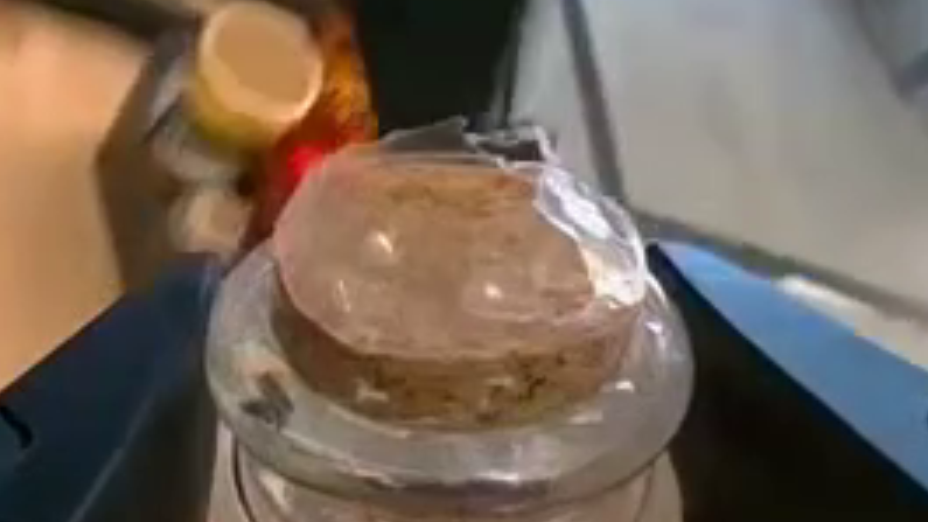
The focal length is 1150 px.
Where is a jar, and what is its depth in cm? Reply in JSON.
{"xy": [446, 338], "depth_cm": 8.1}
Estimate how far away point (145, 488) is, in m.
0.074
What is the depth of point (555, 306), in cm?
8.3
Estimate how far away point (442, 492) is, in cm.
7.8
